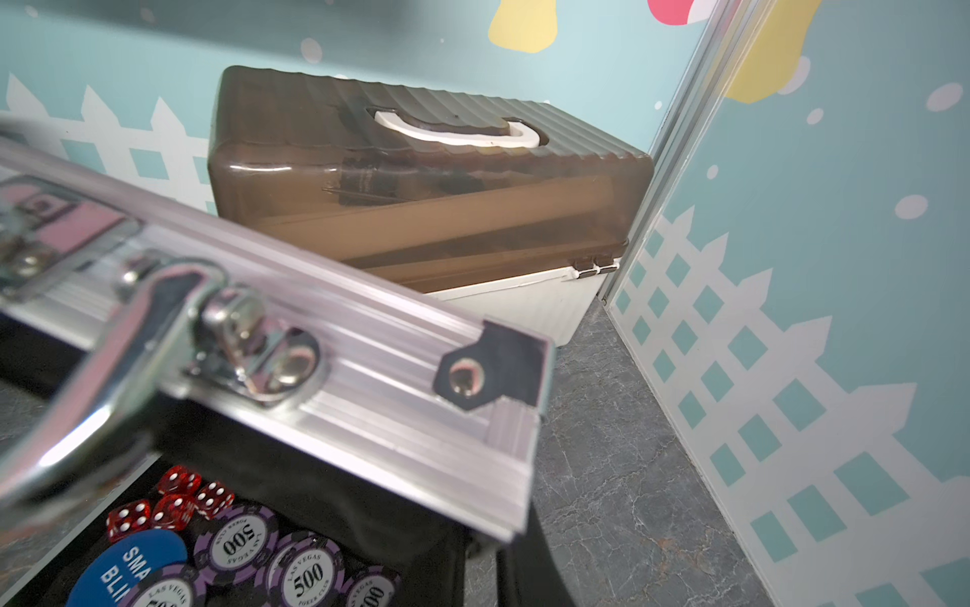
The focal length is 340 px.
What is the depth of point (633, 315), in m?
0.514
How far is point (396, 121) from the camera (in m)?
0.227
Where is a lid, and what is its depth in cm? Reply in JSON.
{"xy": [439, 188], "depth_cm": 21.0}
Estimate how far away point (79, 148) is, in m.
0.363
